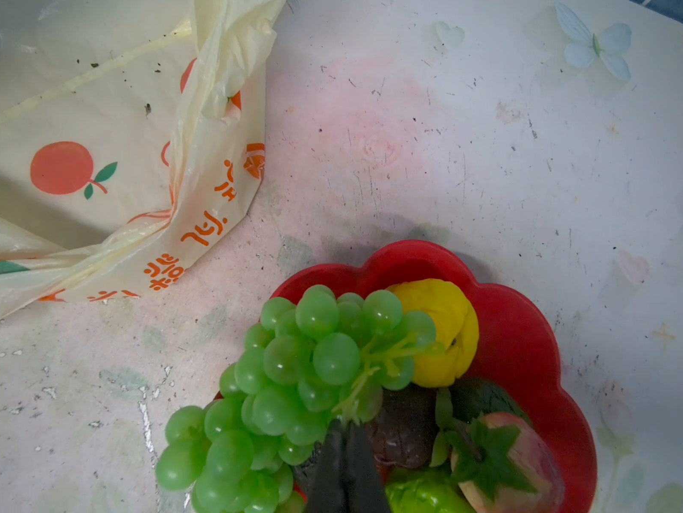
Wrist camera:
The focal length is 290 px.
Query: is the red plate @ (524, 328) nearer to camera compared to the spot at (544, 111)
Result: yes
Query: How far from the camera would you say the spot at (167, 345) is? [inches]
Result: 8.5 inches
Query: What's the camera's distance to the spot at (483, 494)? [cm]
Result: 14.0 centimeters
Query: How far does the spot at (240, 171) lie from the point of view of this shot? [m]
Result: 0.209 meters
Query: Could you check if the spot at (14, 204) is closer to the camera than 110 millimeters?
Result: no
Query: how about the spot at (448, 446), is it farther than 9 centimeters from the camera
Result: yes
